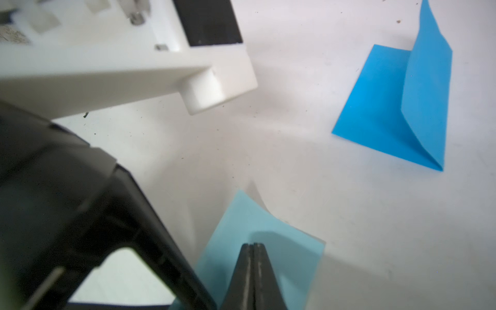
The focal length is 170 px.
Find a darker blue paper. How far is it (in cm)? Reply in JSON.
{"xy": [409, 109], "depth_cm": 9.2}
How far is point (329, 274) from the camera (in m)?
0.090
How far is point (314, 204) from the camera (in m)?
0.109
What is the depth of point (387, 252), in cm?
9.0
